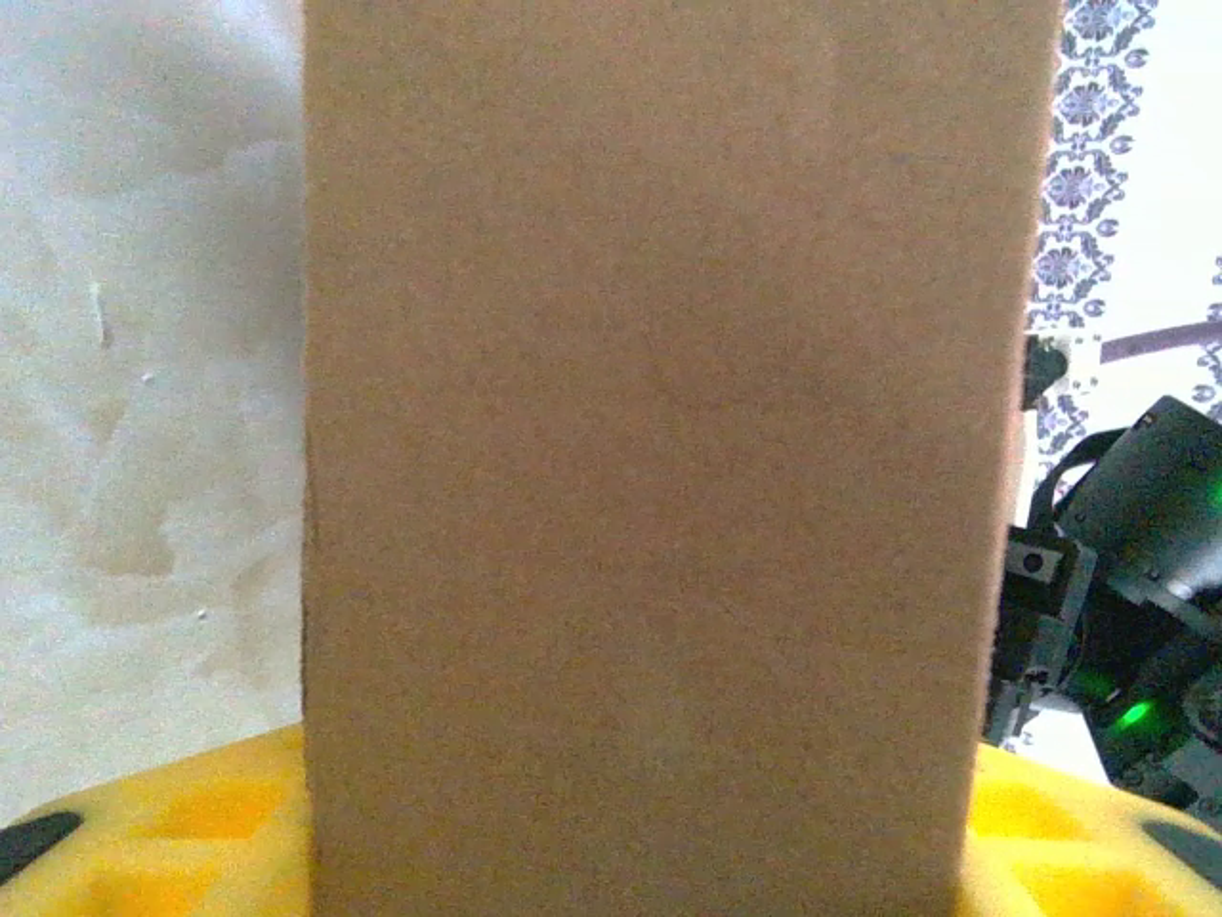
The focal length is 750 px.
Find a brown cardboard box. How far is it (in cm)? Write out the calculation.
Pixel: (669, 272)
Edges: (310, 457), (1005, 457)
Span in pixels = 1005 − 310 = 695 px
Actual span ≈ 4.9 cm
Depth = focal length × actual span / span in pixels = 750 × 4.9 / 695 = 5.3 cm
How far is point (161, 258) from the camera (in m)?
0.097
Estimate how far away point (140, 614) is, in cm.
10.0
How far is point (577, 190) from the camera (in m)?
0.051
